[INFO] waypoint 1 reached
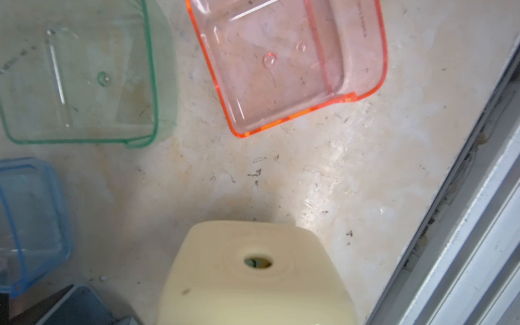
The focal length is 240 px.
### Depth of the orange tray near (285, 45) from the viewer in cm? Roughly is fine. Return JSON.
{"answer_cm": 11}

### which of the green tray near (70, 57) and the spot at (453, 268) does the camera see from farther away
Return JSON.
{"answer": "spot at (453, 268)"}

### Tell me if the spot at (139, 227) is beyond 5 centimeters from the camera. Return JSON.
{"answer": true}

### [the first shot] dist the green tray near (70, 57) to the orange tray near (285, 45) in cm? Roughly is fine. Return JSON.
{"answer_cm": 10}

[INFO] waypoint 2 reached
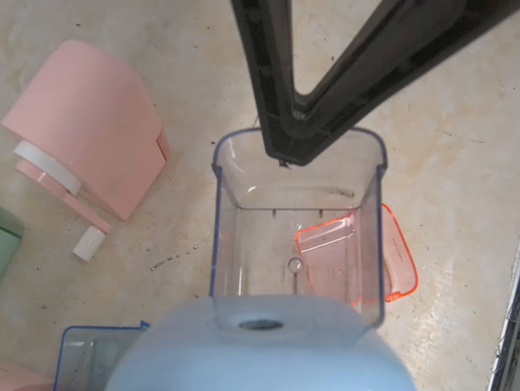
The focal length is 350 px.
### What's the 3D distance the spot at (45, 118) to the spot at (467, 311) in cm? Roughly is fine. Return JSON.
{"answer_cm": 26}

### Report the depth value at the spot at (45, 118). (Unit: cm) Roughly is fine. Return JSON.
{"answer_cm": 18}

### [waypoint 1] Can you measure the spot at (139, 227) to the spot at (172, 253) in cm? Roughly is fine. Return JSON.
{"answer_cm": 2}

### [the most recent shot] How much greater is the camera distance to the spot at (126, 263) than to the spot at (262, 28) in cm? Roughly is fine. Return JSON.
{"answer_cm": 14}

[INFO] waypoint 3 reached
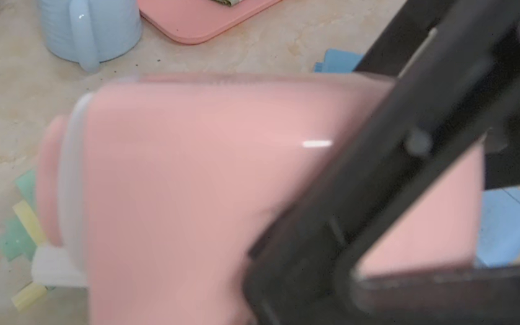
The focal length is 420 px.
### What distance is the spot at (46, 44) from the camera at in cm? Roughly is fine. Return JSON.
{"answer_cm": 38}

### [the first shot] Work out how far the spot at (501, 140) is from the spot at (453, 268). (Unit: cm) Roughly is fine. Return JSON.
{"answer_cm": 7}

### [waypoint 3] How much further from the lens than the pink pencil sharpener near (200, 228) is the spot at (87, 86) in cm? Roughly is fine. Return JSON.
{"answer_cm": 32}

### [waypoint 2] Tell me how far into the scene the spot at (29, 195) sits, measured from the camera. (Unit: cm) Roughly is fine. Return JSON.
{"answer_cm": 24}

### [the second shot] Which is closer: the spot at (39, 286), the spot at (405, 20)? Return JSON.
{"answer": "spot at (405, 20)"}

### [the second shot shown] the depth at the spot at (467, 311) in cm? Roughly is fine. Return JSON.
{"answer_cm": 22}

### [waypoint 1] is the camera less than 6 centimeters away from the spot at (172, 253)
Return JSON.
{"answer": false}

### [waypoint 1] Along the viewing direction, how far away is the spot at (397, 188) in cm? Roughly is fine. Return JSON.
{"answer_cm": 13}

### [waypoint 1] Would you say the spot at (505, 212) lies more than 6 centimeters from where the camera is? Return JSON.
{"answer": true}

